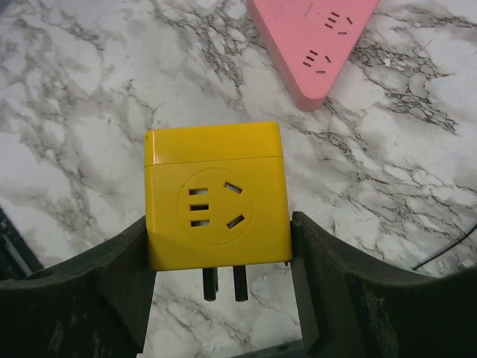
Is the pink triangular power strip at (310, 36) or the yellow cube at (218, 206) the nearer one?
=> yellow cube
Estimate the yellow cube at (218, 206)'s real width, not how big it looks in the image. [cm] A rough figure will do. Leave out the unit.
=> 6
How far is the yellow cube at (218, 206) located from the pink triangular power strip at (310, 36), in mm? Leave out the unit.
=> 216
